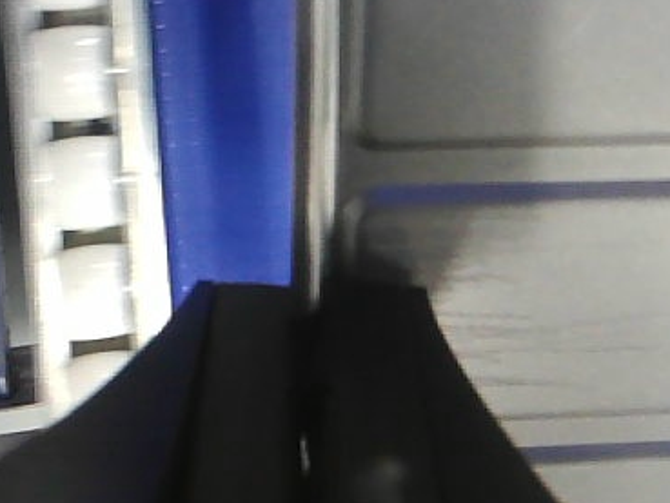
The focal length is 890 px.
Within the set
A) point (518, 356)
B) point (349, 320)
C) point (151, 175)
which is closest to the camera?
point (349, 320)

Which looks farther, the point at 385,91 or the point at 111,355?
the point at 111,355

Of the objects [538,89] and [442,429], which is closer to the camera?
[442,429]

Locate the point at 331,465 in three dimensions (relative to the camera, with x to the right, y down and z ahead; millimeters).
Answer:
(0, 19, 81)

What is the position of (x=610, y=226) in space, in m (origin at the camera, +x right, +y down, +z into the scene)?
(0.038, -0.004, 0.127)

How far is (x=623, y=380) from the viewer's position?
0.452 ft

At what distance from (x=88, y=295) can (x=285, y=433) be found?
0.208 m

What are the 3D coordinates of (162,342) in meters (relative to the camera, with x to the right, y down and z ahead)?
(-0.019, 0.010, 0.098)

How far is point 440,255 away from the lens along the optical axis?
12.3cm

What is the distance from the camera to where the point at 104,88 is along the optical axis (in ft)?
0.886

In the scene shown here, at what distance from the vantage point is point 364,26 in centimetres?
10.8

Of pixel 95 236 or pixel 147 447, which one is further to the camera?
pixel 95 236

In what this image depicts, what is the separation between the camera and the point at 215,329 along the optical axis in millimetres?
102

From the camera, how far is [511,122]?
116 mm

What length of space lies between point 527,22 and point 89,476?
75mm

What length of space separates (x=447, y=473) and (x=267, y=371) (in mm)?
24

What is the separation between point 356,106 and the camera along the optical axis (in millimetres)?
112

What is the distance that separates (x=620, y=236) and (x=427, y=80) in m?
0.037

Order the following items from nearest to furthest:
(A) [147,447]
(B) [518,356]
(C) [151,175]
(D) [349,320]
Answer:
(A) [147,447]
(D) [349,320]
(B) [518,356]
(C) [151,175]

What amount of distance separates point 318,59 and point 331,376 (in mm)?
38

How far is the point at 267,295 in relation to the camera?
10.9 centimetres

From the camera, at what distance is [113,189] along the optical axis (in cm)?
27.6
